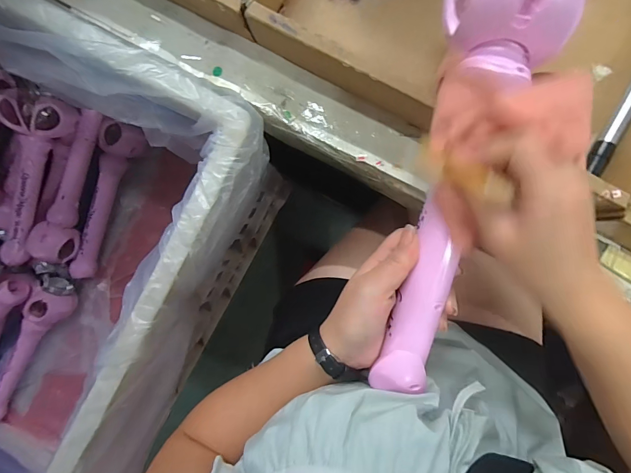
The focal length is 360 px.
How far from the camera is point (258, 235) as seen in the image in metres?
0.73

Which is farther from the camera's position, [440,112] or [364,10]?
[364,10]

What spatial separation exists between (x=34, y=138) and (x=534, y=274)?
0.76 m

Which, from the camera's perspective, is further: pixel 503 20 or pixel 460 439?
pixel 460 439

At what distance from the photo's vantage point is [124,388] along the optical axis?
13.94 inches

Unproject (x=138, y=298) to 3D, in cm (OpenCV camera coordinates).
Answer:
(-17.0, 6.0, 34.3)

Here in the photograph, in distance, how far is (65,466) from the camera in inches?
13.39

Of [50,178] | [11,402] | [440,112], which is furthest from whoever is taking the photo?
[11,402]

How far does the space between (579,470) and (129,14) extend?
0.53 meters

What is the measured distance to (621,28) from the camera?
328mm

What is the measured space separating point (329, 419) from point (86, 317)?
0.70 m

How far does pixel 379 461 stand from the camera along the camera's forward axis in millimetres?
225

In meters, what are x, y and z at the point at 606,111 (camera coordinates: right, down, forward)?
(0.259, -0.111, 0.323)

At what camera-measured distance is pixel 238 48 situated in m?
0.35

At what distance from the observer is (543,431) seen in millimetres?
357

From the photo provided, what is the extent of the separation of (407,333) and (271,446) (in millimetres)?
128

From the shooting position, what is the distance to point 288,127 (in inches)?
13.77

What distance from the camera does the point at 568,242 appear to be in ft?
0.70

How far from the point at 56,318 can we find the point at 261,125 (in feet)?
2.12

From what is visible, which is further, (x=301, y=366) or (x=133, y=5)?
(x=133, y=5)

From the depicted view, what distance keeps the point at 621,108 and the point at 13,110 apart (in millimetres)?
816

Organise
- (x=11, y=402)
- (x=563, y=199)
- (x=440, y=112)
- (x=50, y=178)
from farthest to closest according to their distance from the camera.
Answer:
(x=11, y=402)
(x=50, y=178)
(x=440, y=112)
(x=563, y=199)

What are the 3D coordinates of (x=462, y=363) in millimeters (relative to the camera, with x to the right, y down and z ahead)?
(150, 129, 367)
